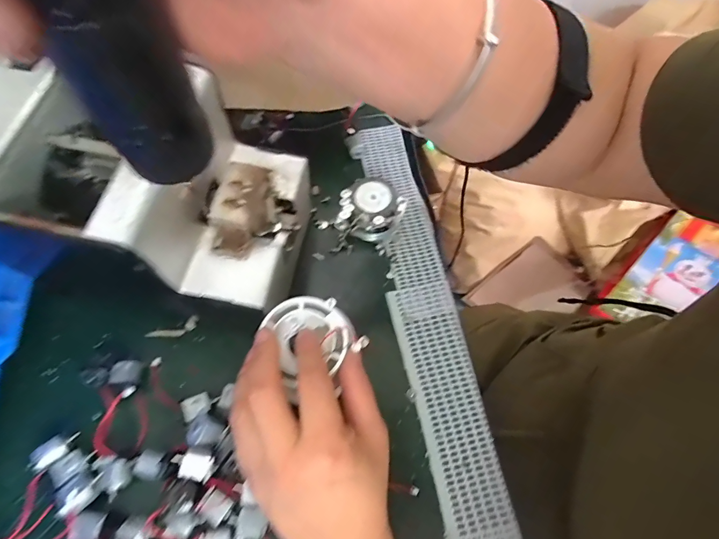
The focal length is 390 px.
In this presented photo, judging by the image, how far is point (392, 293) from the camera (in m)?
0.338

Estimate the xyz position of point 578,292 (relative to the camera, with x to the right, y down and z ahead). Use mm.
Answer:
(572, 60, 1019)

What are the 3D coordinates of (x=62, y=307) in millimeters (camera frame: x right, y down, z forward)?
(-240, 31, 315)

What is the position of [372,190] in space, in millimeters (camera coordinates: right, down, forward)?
(12, -70, 345)

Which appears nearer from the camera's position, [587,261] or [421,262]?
[421,262]

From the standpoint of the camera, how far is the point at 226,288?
0.828ft

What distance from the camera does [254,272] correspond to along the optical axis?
0.258 meters

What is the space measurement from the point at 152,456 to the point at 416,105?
0.279 m

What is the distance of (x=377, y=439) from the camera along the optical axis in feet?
0.718

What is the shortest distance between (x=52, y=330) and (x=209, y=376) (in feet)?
0.427

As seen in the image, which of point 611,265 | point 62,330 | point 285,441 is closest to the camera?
point 285,441

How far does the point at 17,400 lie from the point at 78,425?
0.052 metres

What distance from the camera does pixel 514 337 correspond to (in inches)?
16.60

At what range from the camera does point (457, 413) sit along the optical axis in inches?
11.91

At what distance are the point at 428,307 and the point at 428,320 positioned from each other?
0.011m

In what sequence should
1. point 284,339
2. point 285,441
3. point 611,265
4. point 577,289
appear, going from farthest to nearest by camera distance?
point 577,289 → point 611,265 → point 284,339 → point 285,441

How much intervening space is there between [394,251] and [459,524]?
21.5 centimetres

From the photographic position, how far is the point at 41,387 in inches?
11.60

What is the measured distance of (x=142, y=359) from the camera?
12.15 inches

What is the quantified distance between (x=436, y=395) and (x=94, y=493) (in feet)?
0.803

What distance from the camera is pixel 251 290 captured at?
0.254 metres

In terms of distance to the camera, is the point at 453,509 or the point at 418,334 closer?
the point at 453,509

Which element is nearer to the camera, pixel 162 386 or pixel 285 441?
pixel 285 441
